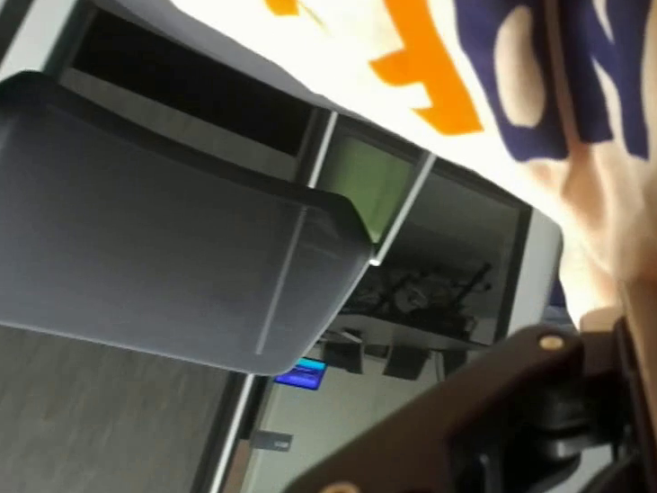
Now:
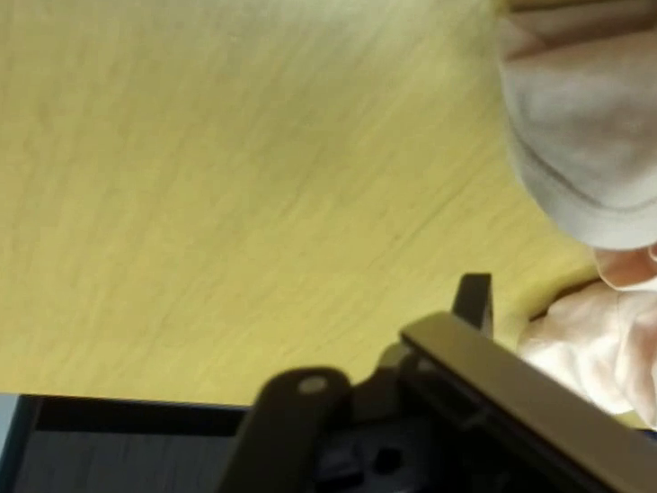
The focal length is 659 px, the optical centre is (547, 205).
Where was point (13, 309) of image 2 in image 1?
out of view
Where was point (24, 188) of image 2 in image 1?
out of view
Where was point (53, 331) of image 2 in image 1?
out of view
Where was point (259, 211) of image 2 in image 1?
out of view
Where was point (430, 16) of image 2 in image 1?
out of view
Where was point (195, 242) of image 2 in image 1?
out of view
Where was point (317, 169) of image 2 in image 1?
out of view
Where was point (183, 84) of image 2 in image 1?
out of view
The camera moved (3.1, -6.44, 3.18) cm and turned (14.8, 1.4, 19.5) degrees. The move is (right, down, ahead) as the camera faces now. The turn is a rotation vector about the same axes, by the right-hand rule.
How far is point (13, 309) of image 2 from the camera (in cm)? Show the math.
In image 1: out of view, so can't triangulate
Estimated depth ~ 22.3 cm
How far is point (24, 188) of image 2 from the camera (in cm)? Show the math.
In image 1: out of view, so can't triangulate
Estimated depth ~ 17.2 cm
